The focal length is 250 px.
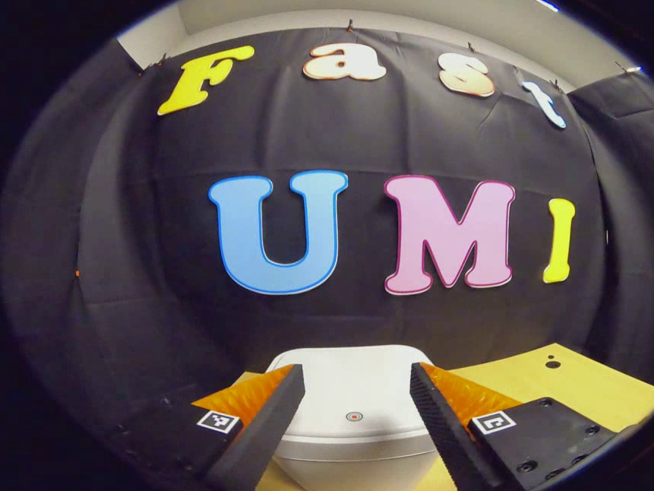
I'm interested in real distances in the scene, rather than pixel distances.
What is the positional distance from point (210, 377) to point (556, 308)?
120.2 cm

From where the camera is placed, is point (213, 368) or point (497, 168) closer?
point (497, 168)

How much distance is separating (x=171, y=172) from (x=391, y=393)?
0.720 m

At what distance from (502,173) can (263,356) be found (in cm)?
88.5

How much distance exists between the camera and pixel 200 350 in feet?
2.014

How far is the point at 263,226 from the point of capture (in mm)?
552

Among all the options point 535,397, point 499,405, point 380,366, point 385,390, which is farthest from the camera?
point 535,397

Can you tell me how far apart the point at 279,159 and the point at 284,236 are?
8.26 inches

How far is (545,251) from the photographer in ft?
1.639

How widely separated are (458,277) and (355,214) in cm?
31.2

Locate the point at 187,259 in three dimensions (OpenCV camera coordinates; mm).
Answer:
(-372, 37, 570)

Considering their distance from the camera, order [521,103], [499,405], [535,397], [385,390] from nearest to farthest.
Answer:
[499,405]
[385,390]
[535,397]
[521,103]

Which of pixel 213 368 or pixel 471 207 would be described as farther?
pixel 213 368

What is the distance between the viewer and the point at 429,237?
530 mm

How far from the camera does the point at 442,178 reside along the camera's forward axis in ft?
1.705

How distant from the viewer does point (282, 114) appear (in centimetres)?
53.1

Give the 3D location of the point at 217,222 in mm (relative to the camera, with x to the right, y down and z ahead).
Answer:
(-270, -66, 551)

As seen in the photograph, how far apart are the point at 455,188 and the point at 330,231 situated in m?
0.329

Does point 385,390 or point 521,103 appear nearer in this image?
point 385,390

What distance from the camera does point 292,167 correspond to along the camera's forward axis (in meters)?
0.540

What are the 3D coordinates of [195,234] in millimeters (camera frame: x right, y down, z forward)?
(-339, -35, 559)

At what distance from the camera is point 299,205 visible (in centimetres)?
54.5

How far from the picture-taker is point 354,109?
526 millimetres
